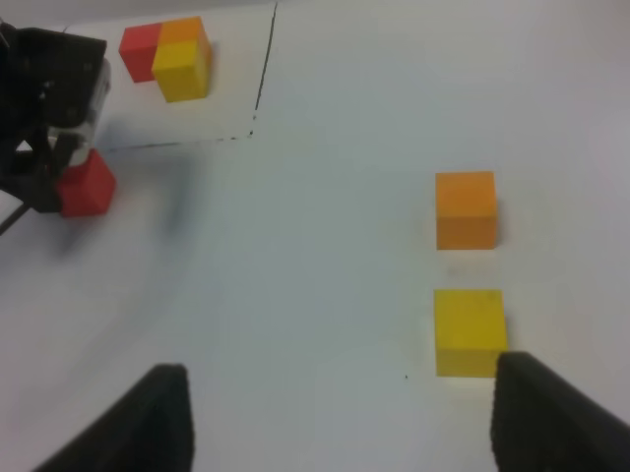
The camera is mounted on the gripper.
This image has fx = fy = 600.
In this photo, of the spot at pixel 105,288 and the spot at pixel 21,40, the more distant one is the spot at pixel 105,288.
The spot at pixel 392,300 is at a depth of 0.419 metres.
The actual distance between the spot at pixel 105,288 and the spot at pixel 453,75 is close to 0.362 metres.
The range from the camera to the spot at pixel 166,222 is 0.496 metres.
